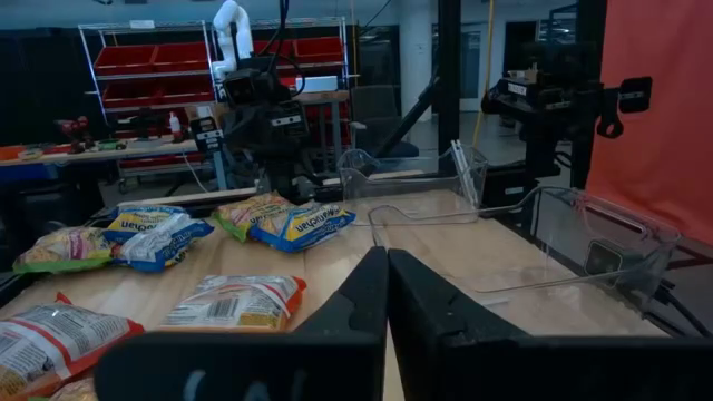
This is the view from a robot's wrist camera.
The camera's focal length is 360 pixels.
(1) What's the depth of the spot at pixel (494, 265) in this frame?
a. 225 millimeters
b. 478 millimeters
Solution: b
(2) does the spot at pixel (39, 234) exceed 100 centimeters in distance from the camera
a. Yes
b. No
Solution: a
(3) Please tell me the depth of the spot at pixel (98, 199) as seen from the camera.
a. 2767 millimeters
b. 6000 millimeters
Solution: a
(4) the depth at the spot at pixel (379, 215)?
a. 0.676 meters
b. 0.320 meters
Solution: a
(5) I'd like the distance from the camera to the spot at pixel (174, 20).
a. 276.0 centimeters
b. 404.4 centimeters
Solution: b
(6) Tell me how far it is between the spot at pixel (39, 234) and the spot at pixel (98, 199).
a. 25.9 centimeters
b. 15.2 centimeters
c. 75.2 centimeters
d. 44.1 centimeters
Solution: d
